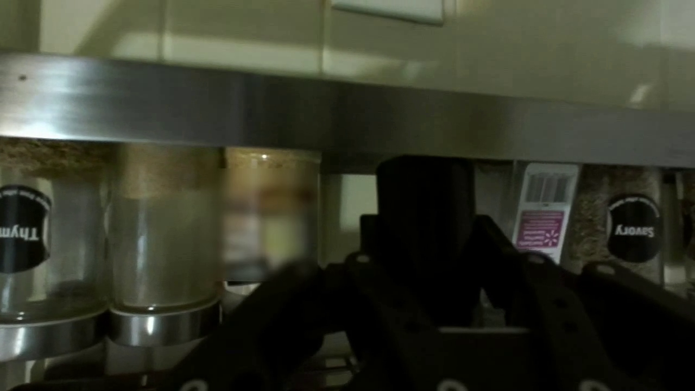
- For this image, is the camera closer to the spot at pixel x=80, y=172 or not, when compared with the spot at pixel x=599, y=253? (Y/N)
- Y
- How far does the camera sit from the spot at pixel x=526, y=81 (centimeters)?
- 25.7 cm
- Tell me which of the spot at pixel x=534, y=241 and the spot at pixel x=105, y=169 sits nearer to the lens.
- the spot at pixel x=105, y=169
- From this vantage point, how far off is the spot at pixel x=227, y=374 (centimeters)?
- 8.0 cm
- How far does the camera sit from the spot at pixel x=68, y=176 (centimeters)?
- 15.5 cm
